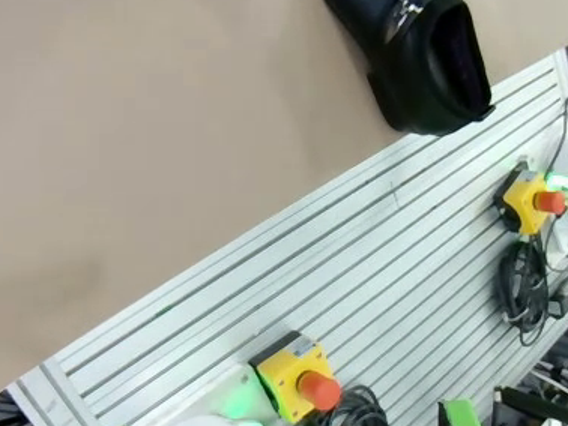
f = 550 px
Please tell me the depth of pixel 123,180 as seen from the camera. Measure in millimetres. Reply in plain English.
The z-distance from the camera to pixel 123,180 is 394 mm.
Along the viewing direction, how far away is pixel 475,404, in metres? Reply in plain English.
Measured from the camera, pixel 475,404 is 0.900 m away.
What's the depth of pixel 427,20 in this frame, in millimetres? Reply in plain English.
The distance from the camera to pixel 427,20 is 426 mm.
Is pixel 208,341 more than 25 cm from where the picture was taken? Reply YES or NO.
YES.
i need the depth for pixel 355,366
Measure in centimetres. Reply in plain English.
The distance between the lens and pixel 355,366 is 73.1 cm.
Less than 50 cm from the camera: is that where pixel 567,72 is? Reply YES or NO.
NO.
